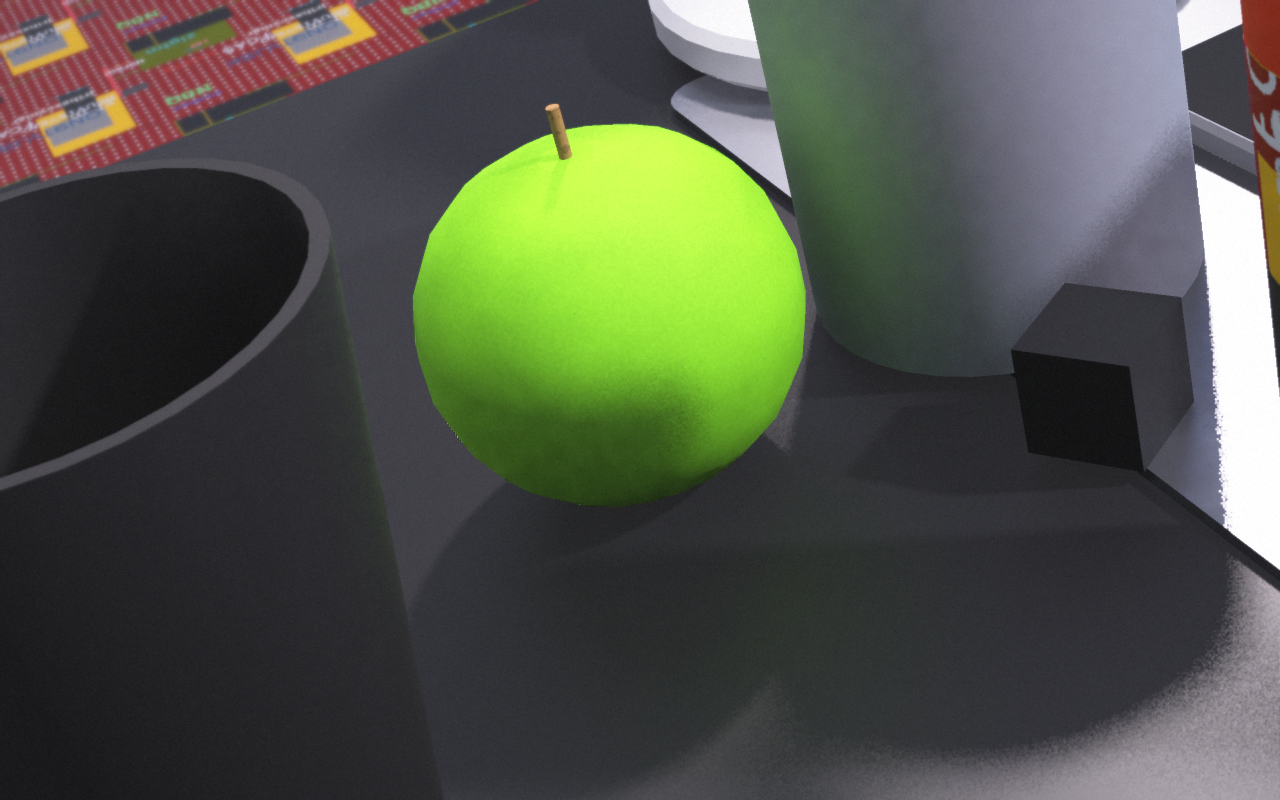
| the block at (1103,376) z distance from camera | 411 mm |
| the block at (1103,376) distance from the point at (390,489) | 149 mm |
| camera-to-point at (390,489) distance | 476 mm |
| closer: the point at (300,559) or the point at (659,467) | the point at (300,559) |
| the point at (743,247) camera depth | 419 mm |
